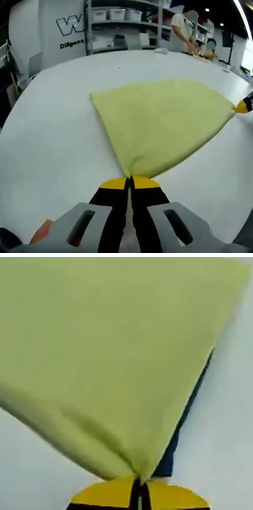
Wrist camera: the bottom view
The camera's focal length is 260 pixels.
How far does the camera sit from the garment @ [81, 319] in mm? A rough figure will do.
Relative to the camera, the garment @ [81, 319] sits at a depth of 182 millimeters.
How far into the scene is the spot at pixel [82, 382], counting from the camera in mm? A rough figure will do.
The spot at pixel [82, 382] is at a depth of 155 millimeters.
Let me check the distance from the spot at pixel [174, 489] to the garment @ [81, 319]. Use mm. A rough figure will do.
The straight-line distance between the spot at pixel [174, 489] and the garment @ [81, 319] is 133 millimeters.
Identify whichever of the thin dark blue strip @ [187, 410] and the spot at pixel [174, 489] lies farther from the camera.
When the thin dark blue strip @ [187, 410] and the spot at pixel [174, 489] are compared by camera distance, the farther is the thin dark blue strip @ [187, 410].
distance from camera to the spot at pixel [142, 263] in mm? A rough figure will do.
From where the picture was taken, the spot at pixel [142, 263] is about 216 millimeters away.
